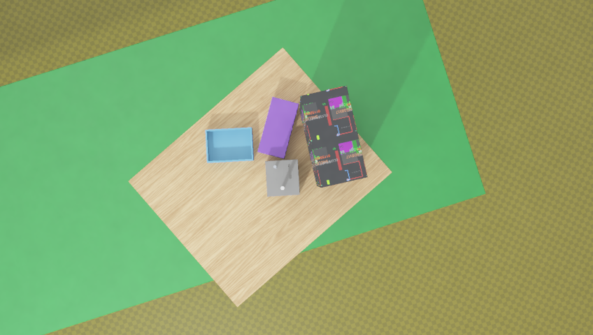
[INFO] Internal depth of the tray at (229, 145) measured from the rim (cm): 1.9 centimetres
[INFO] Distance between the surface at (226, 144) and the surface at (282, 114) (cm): 14.6 centimetres
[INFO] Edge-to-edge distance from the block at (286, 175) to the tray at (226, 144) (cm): 2.8 centimetres
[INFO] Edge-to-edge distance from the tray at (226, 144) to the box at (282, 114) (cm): 1.1 centimetres
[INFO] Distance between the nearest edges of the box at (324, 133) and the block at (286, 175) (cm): 2.9 centimetres
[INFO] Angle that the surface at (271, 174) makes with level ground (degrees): 0°
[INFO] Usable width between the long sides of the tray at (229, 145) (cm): 6.7 centimetres
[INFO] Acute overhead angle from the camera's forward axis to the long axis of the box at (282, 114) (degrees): 11°
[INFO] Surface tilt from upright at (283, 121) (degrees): 90°
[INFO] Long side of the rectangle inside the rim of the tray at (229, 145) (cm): 9.7 centimetres
